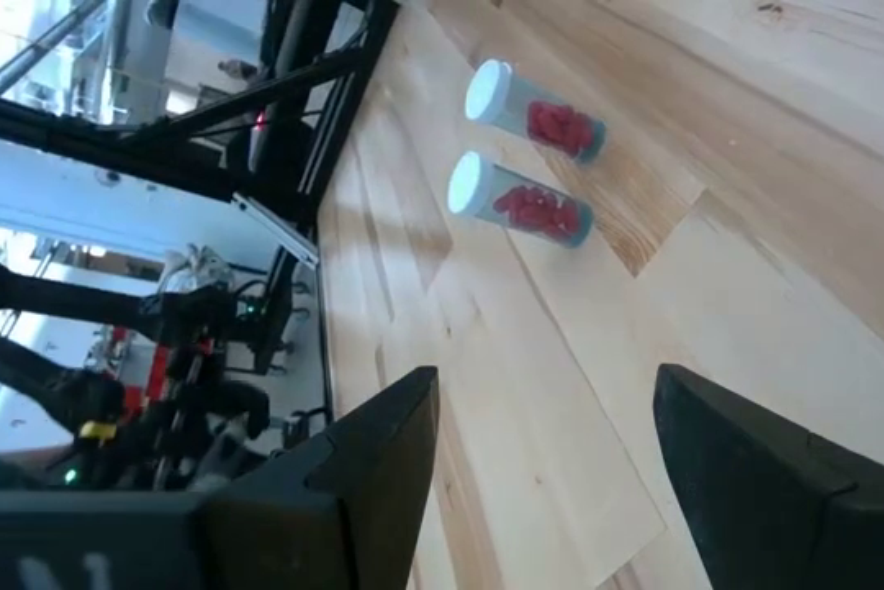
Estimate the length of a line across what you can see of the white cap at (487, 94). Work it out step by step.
Physical span ≈ 2.6 cm
Edges: (481, 122), (495, 60)
Span in the image = sqrt((495 - 481)^2 + (122 - 60)^2) = 64 px
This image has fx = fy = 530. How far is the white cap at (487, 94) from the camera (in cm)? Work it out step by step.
Distance = focal length * physical span / span in the image = 530 * 2.6 / 64 = 21.5 cm
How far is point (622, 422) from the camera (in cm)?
19.5
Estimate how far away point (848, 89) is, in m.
0.149
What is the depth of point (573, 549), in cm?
20.3
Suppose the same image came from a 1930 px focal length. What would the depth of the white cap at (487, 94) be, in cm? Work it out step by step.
Distance = focal length * physical span / span in the image = 1930 * 2.6 / 64 = 78.4 cm
